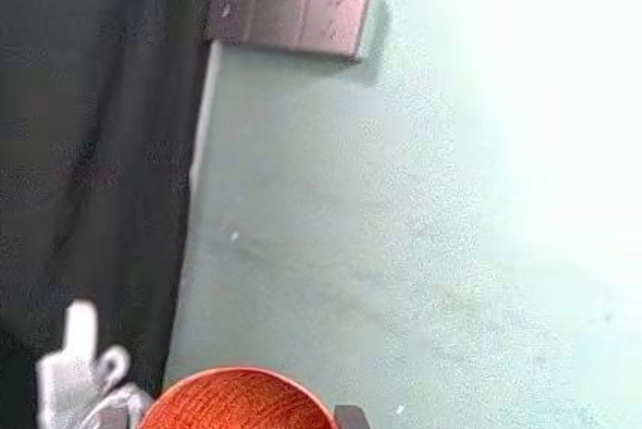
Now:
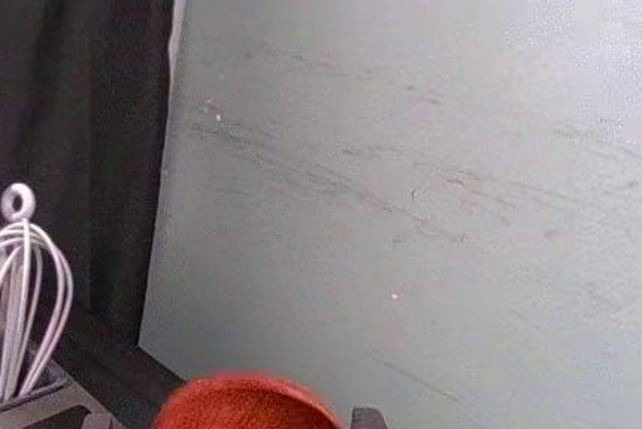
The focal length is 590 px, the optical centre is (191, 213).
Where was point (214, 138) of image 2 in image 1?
[231, 253]
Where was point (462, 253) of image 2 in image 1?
[461, 373]
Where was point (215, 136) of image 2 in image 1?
[232, 252]
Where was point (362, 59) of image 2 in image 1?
[367, 194]
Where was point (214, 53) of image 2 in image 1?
[232, 177]
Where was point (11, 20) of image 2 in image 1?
[53, 147]
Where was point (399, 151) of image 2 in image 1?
[402, 278]
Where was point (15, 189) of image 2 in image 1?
[111, 355]
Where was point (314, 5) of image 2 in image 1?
[324, 144]
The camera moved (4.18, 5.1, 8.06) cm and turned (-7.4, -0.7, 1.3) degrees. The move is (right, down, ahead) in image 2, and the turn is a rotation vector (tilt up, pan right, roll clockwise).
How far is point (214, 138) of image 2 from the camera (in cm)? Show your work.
Match in image 1: (231, 253)
Lens distortion: small
With the camera's turn undone = (231, 253) rotated by (7.4, 0.7, -1.3) degrees = (238, 176)
Shift in y = 176 - 138 = 38 px
Pixels from centre = 176 - 213 = -37 px
Depth = (focal length · move down - pixels from centre · move ahead) / shift = (590 · 5.1 - (-37) · 8.06) / 38 = (3009 - (-298.22)) / 38 = 3307.22 / 38 = 87.0 cm
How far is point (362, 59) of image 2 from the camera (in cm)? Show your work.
Match in image 1: (367, 194)
Lens distortion: small
With the camera's turn undone = (367, 194) rotated by (7.4, 0.7, -1.3) degrees = (376, 113)
Shift in y = 113 - 59 = 54 px
Pixels from centre = 113 - 213 = -100 px
Depth = (focal length · move down - pixels from centre · move ahead) / shift = (590 · 5.1 - (-100) · 8.06) / 54 = (3009 - (-806)) / 54 = 3815 / 54 = 70.6 cm
